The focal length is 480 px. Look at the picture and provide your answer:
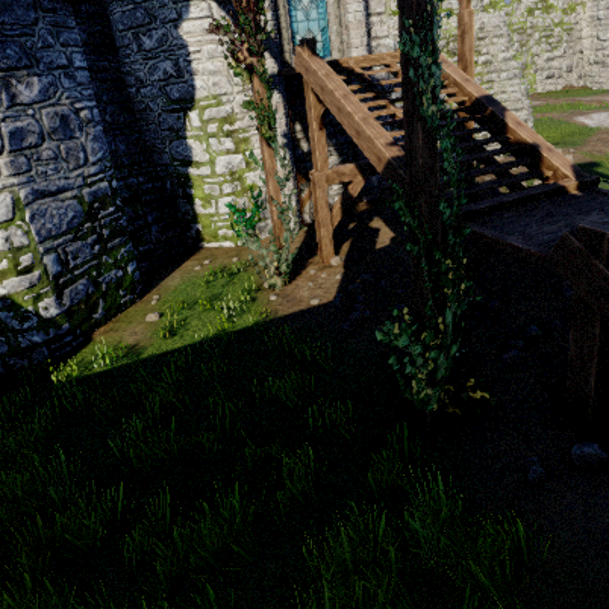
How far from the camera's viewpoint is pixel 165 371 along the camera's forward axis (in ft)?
29.8

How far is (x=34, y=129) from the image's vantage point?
9.23 m

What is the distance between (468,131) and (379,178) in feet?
22.3

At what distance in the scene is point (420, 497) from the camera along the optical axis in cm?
555

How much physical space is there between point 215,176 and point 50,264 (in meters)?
5.98

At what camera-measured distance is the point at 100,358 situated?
10340 mm

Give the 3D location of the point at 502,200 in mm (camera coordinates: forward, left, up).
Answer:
(8253, -3386, 1832)

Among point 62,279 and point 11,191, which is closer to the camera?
point 11,191

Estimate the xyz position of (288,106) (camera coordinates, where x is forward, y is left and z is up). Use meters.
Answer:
(14.05, 0.49, 6.07)

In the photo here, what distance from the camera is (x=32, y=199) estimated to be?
9.44 metres

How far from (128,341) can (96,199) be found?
3379 millimetres

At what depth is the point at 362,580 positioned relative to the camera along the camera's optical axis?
182 inches

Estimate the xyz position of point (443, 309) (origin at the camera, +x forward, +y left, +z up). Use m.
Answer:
(6.57, -1.83, -0.02)

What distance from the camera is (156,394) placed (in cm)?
835

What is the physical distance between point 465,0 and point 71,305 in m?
12.0

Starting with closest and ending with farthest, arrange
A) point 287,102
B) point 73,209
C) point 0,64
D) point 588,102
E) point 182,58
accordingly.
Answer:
point 0,64 → point 73,209 → point 182,58 → point 287,102 → point 588,102

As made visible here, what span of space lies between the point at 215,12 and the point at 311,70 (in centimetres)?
420

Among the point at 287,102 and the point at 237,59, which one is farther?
the point at 287,102

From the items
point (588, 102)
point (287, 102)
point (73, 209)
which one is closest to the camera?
point (73, 209)

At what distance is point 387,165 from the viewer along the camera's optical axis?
8.89 m

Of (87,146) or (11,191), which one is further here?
(87,146)

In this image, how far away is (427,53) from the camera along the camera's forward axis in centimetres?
481

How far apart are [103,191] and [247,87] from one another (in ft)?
17.9
